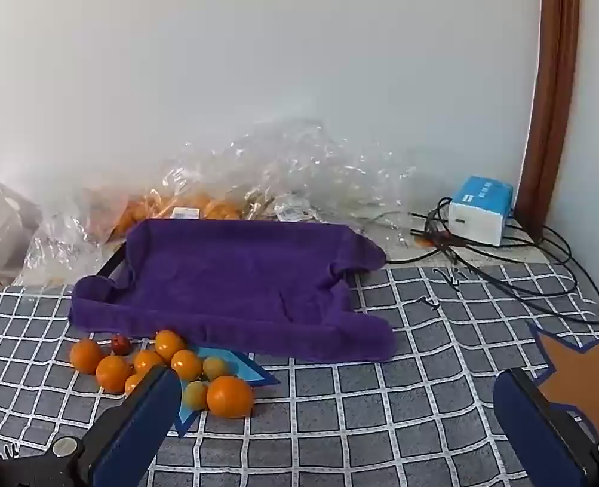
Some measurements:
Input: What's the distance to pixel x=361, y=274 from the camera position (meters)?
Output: Roughly 0.473 meters.
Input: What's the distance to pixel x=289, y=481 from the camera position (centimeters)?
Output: Roughly 24.8 centimeters.
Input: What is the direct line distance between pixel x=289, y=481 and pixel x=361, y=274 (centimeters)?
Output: Roughly 28.4 centimeters.
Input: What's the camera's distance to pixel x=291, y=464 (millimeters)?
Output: Roughly 262 millimeters.
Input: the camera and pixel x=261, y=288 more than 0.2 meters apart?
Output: Yes.
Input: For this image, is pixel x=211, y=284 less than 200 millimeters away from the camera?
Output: No.
